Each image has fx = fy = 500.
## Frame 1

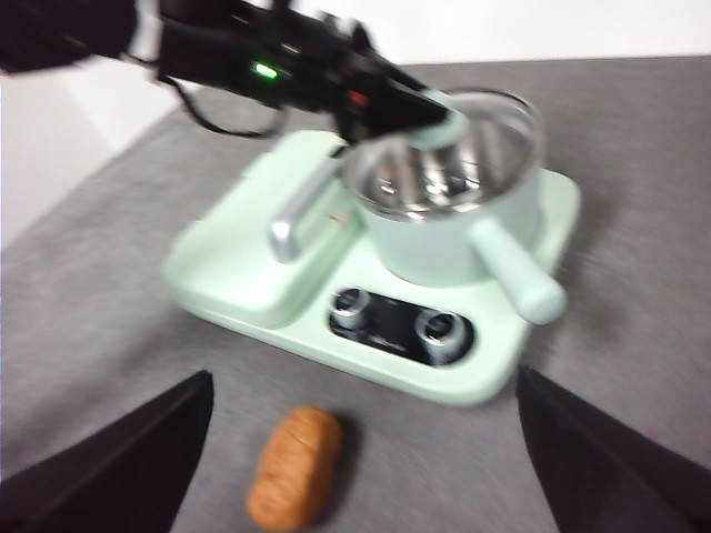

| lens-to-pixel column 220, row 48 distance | 31 cm |
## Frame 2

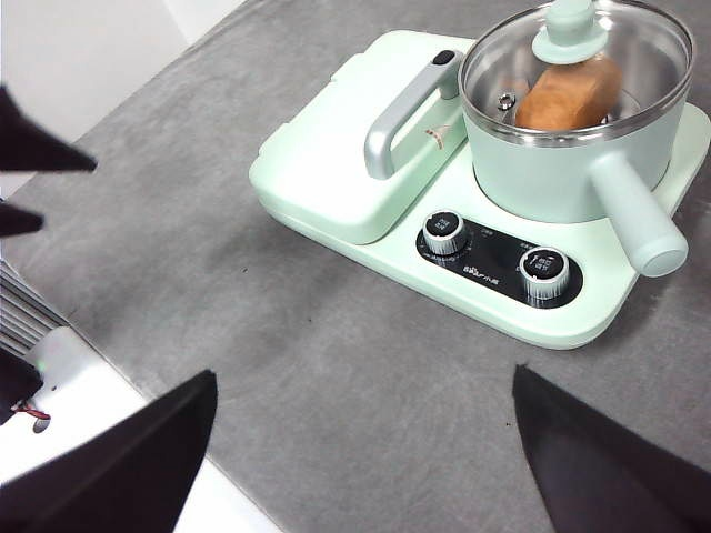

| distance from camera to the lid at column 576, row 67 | 36 cm |
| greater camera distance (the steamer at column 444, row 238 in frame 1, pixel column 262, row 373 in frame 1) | Pixel column 262, row 373 in frame 1 |
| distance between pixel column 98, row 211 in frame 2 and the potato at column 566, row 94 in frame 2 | 61 cm |
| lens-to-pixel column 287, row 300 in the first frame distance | 44 cm |
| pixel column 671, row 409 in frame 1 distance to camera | 36 cm |
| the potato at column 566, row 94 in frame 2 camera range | 36 cm |
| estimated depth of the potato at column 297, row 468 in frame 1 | 36 cm |
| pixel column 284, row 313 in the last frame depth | 49 cm |
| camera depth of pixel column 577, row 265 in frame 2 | 37 cm |
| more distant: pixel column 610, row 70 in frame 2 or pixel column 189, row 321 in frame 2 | Pixel column 189, row 321 in frame 2 |
